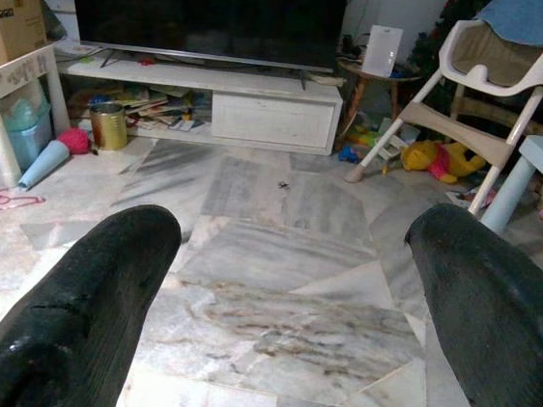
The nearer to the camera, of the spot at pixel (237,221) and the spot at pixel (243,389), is the spot at pixel (243,389).
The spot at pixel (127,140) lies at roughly 1.7 m from the camera.
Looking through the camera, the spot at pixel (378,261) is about 1.2 m away.
